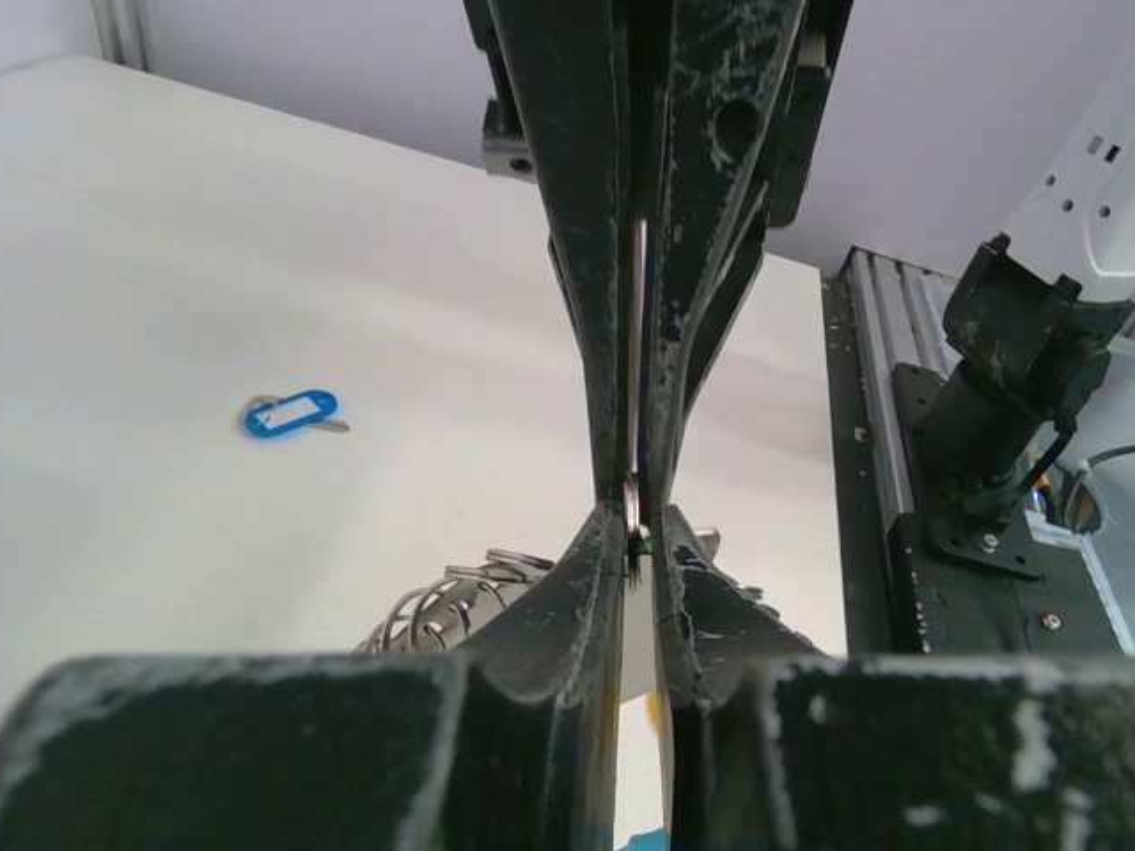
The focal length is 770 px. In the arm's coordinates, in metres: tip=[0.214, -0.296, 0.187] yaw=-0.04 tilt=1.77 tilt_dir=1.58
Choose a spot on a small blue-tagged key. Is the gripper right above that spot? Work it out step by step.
Small blue-tagged key: at (284, 415)
Going straight down, the gripper lands at: (637, 520)
Error right in the image ≈ -0.150 m
Error up in the image ≈ 0.207 m
Image right, in the arm's axes = (cos(yaw), sin(yaw)) = (cos(-0.04), sin(-0.04)) = (0.999, -0.040)
Image up, in the arm's axes = (-sin(yaw), cos(yaw)) = (0.040, 0.999)
Move = error right · image right + error up · image up = -0.150 · (0.999, -0.040) + 0.207 · (0.040, 0.999) = (-0.142, 0.213) m
New position = tip + move = (0.214, -0.296) + (-0.142, 0.213) = (0.072, -0.083) m
Length of the move = √((-0.142)² + 0.213²) = 0.256 m
Lined up (within 0.02 m)? 0.256 ≥ 0.02, so no
